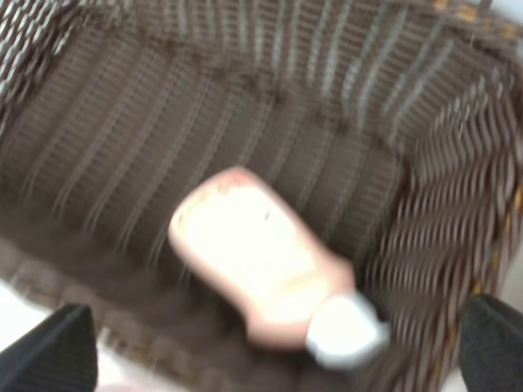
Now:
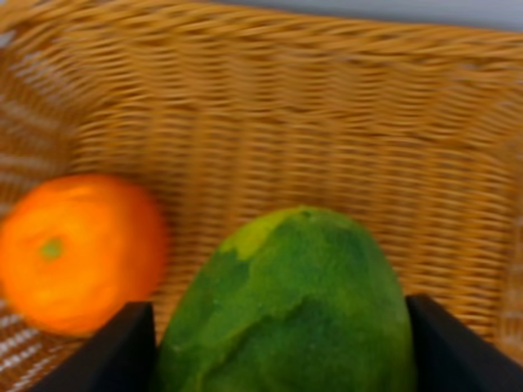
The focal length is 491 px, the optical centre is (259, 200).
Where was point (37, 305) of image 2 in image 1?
out of view
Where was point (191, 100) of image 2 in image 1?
out of view
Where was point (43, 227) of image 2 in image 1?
out of view
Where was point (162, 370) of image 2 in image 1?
on the gripper
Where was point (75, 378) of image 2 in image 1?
on the gripper
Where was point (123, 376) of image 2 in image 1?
on the gripper
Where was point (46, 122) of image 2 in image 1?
out of view
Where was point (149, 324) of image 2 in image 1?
on the gripper
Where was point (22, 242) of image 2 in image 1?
out of view
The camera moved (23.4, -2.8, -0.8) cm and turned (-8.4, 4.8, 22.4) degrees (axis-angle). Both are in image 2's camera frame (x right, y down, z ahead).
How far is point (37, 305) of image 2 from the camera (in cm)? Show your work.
In image 1: out of view, so can't triangulate
Depth: about 21.7 cm
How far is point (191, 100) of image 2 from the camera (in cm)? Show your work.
In image 1: out of view, so can't triangulate
Depth: about 26.2 cm
